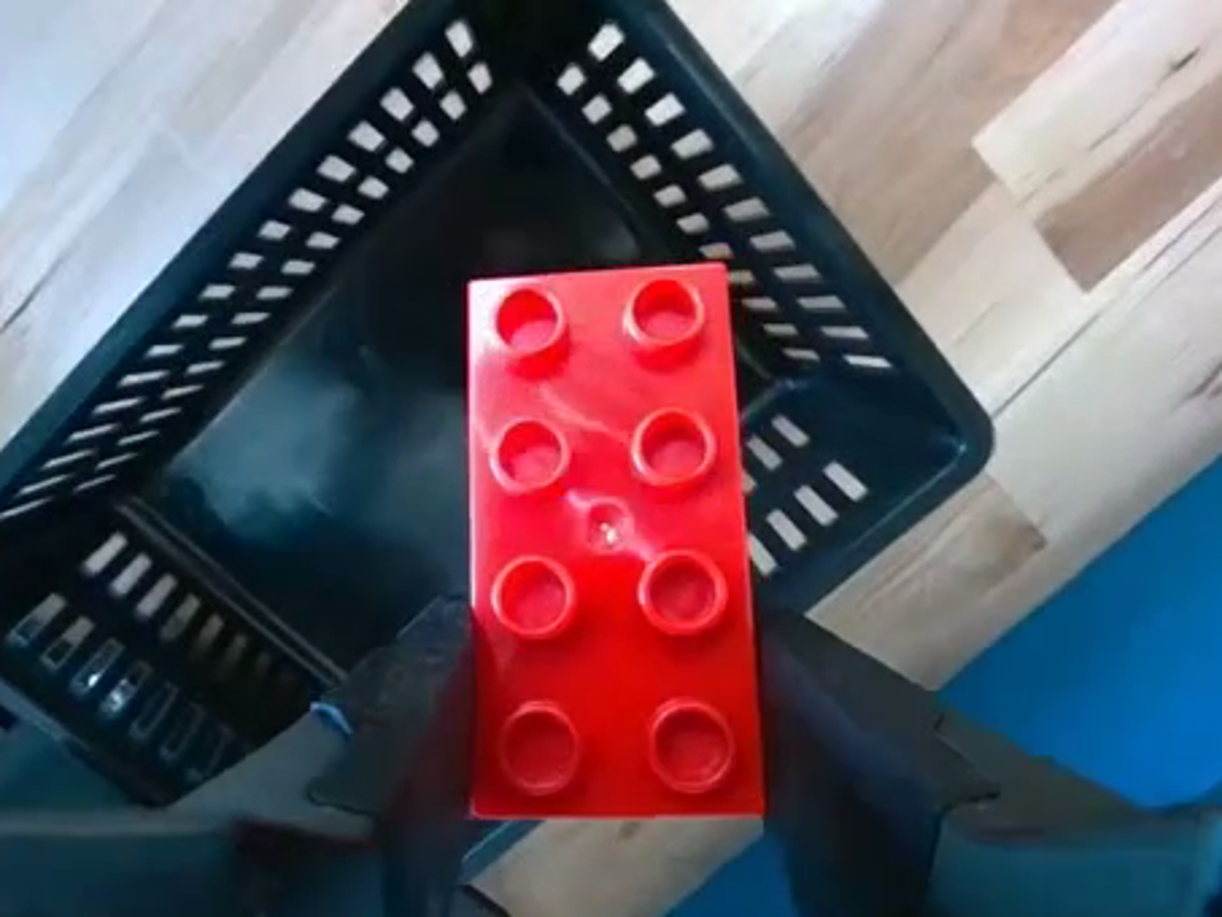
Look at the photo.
**Question:** Tell me how long the red eight-stud block is, end to end. (in meters)
**Answer:** 0.061 meters

**Question:** Before I do anything, I need to know how wide the red eight-stud block is. (in meters)
**Answer:** 0.030 meters

**Question:** From this vantage point, how far off is the black slatted basket? (in meters)
**Answer:** 0.199 meters

